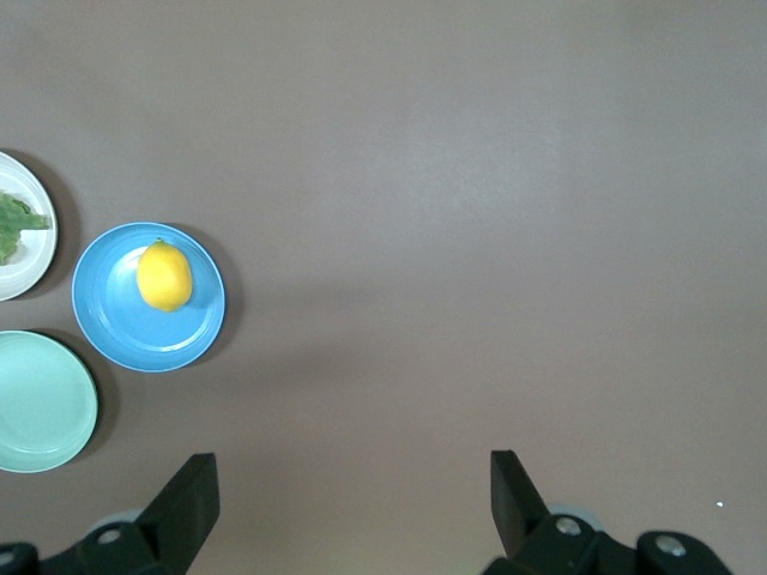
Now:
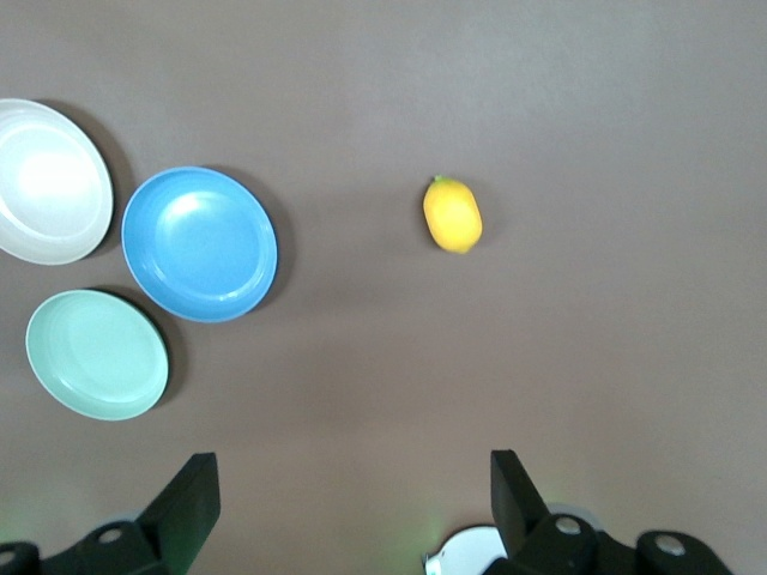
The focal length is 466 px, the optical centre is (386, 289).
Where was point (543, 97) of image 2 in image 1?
[474, 193]
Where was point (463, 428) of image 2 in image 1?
[391, 497]
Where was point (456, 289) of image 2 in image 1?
[391, 357]
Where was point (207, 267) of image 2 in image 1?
[154, 318]
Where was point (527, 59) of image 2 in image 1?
[462, 161]
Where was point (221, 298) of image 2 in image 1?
[162, 350]
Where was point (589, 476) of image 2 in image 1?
hidden
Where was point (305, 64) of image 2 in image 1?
[270, 145]
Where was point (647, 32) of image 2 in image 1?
[558, 151]
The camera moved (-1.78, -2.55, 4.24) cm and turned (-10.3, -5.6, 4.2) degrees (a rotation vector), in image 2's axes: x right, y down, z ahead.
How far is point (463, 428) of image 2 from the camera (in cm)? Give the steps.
In image 1: (391, 497)
Lens distortion: small
Corrected for the turn = (391, 497) rotated by (10.3, 5.6, -4.2) degrees = (447, 402)
Shift in y = 402 - 428 = -26 px
Pixels from centre = 402 - 289 = 113 px
Depth = (focal length · move down - pixels from centre · move ahead) / shift = (466 · (-2.55) - 113 · 4.24) / (-26) = (-1188.3 - 479.12) / (-26) = -1667.42 / (-26) = 64.1 cm
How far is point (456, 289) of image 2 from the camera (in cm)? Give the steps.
In image 1: (391, 357)
Lens distortion: small
Corrected for the turn = (391, 357) rotated by (10.3, 5.6, -4.2) degrees = (438, 271)
Shift in x = 438 - 456 = -18 px
Pixels from centre = 438 - 386 = 52 px
Depth = (focal length · move right - pixels from centre · move ahead) / shift = (466 · (-1.78) - 52 · 4.24) / (-18) = (-829.48 - 220.48) / (-18) = -1049.96 / (-18) = 58.3 cm
